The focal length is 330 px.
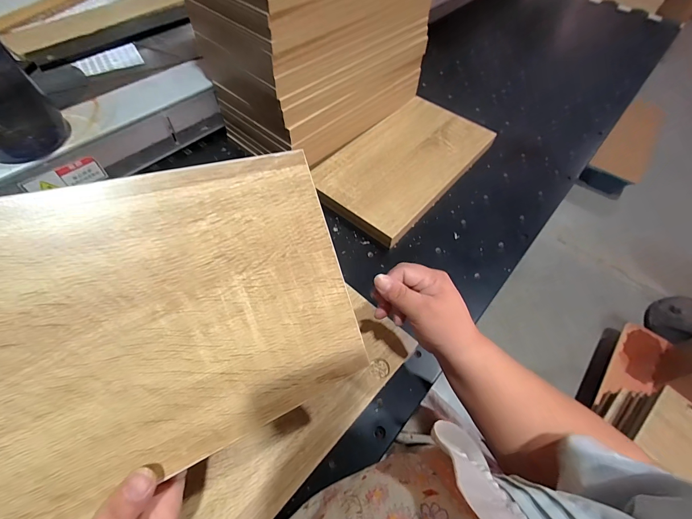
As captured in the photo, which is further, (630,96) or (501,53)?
(501,53)

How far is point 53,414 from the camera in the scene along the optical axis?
0.645 ft

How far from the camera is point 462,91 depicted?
813mm

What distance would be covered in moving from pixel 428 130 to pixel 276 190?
50.5 cm

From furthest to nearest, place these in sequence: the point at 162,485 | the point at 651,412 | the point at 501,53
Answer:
the point at 501,53
the point at 651,412
the point at 162,485

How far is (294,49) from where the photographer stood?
0.450 m

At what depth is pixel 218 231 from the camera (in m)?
0.246

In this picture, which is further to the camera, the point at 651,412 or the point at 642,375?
the point at 642,375

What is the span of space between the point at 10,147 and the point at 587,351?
71.58 inches

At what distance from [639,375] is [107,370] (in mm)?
1635

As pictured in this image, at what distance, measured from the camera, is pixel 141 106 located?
551mm

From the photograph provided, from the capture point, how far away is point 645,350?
124.5cm

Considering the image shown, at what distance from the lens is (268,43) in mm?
414

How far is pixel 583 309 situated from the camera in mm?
1476

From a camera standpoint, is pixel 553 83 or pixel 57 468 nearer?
pixel 57 468

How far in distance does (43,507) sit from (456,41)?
3.886ft

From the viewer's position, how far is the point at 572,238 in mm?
1664

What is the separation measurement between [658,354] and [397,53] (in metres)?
1.431

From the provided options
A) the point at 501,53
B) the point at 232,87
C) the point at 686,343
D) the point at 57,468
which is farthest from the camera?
the point at 686,343

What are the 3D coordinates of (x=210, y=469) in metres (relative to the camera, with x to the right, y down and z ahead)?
(-0.143, 0.222, 0.353)

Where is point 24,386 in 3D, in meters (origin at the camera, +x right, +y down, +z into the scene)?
(-0.185, 0.073, 0.191)

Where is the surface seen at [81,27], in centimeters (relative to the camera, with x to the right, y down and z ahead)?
(-54.0, -47.4, 68.0)

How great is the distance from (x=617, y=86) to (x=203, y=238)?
3.429 ft
